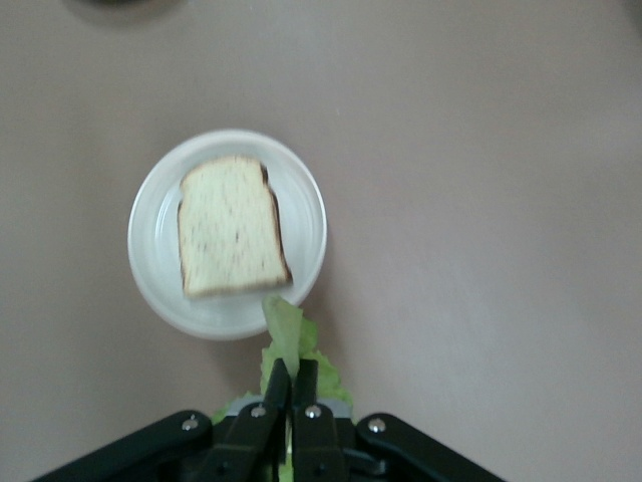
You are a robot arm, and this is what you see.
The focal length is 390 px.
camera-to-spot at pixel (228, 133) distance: 0.388 m
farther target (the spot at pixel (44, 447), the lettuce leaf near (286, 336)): the spot at pixel (44, 447)
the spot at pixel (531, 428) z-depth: 0.349 m
